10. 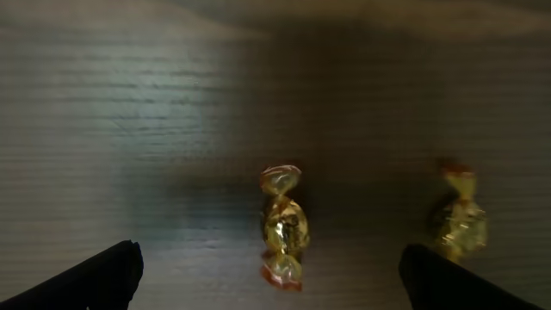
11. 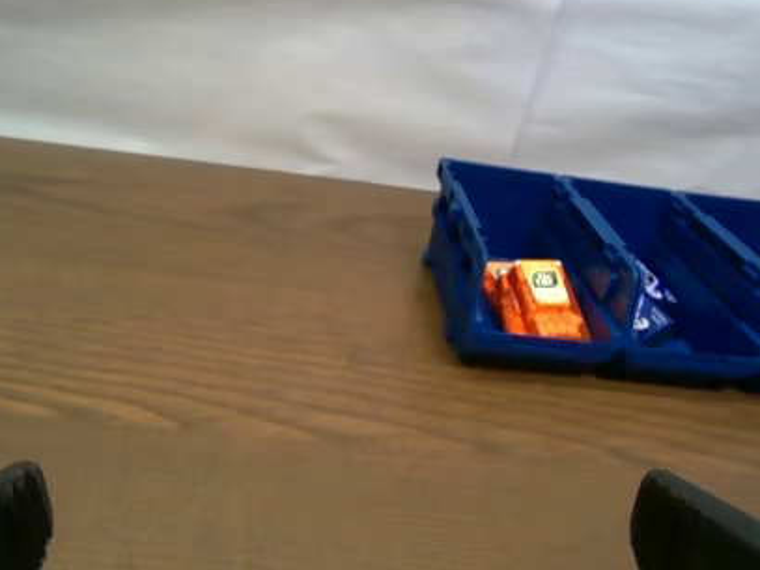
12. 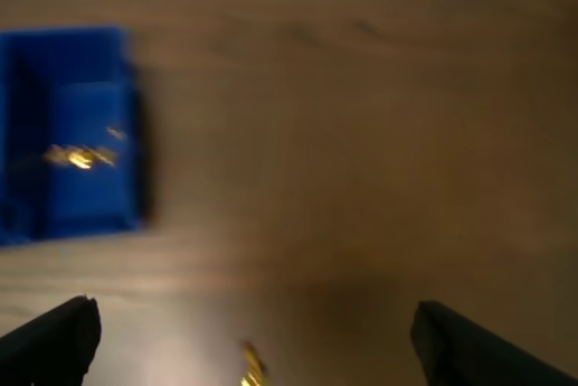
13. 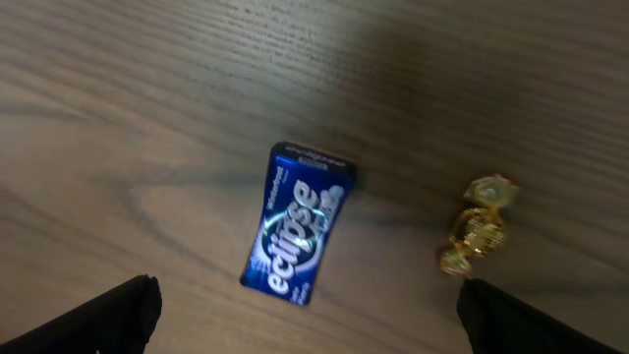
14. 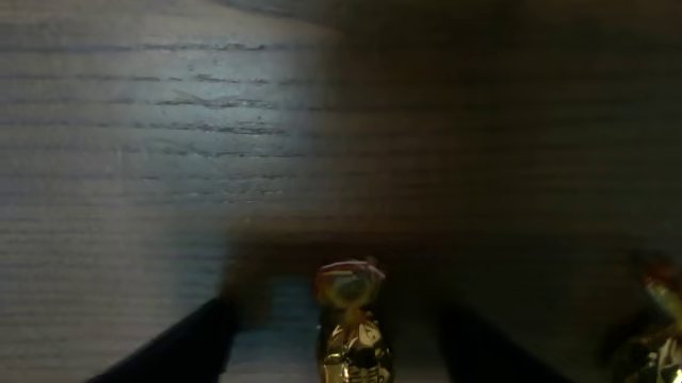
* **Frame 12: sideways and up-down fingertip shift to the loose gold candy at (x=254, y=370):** 0.3in left; 8.7in down
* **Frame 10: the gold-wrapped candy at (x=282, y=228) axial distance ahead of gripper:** 0.6in
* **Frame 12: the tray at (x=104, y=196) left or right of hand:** left
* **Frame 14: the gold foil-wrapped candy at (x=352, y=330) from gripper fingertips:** 0.6in
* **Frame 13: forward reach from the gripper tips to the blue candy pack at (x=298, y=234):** 1.8in
